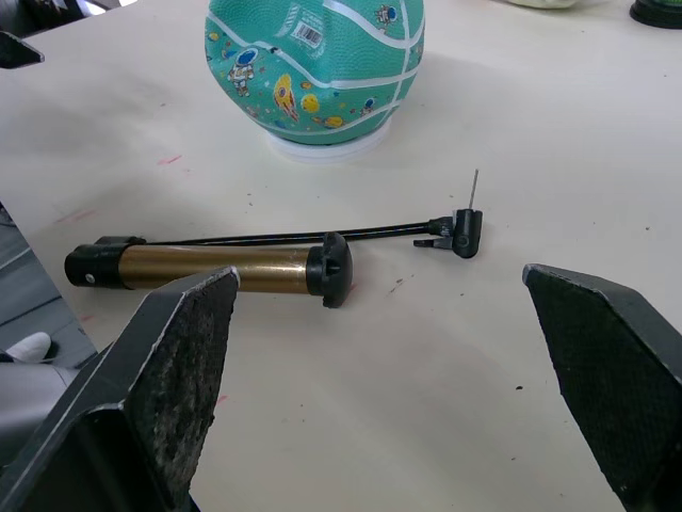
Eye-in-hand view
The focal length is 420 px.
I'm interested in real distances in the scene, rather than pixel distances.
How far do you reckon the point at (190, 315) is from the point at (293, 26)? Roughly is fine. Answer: Around 28 centimetres
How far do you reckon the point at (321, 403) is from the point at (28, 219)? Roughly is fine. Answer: Around 30 centimetres
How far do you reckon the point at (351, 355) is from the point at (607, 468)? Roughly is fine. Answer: Around 16 centimetres
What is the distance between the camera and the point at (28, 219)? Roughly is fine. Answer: Around 34 centimetres
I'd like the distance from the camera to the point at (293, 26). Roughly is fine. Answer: Around 29 centimetres
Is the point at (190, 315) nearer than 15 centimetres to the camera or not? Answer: Yes
